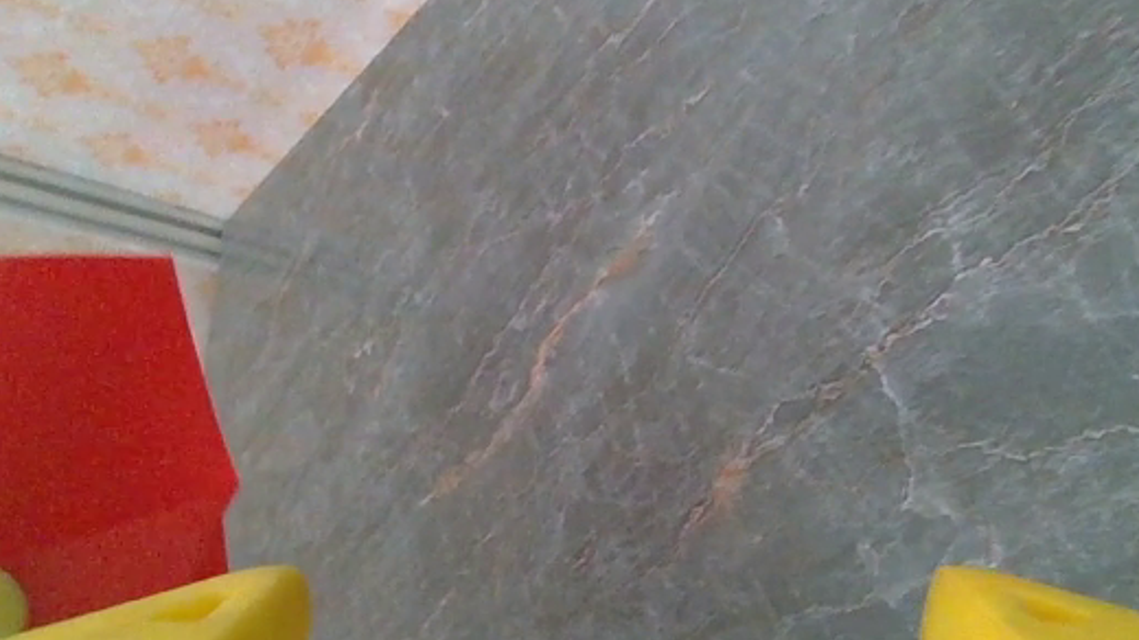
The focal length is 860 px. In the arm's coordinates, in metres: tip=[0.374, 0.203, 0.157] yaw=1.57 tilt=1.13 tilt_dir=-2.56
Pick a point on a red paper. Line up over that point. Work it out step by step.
Red paper: pixel (71, 406)
Where the gripper would land: (1126, 626)
Offset right in the image ≈ -0.259 m
Offset up in the image ≈ 0.072 m
Image right, in the arm's axes = (cos(yaw), sin(yaw)) = (cos(1.57), sin(1.57)) = (0.001, 1.000)
Image up, in the arm's axes = (-sin(yaw), cos(yaw)) = (-1.000, 0.001)
Move = offset right · image right + offset up · image up = -0.259 · (0.001, 1.000) + 0.072 · (-1.000, 0.001) = (-0.072, -0.259) m
Goal = tip + move = (0.374, 0.203) + (-0.072, -0.259) = (0.302, -0.056) m
Distance to move = √((-0.072)² + (-0.259)²) = 0.269 m
Lined up already (within 0.02 m)? 0.269 ≥ 0.02, so no
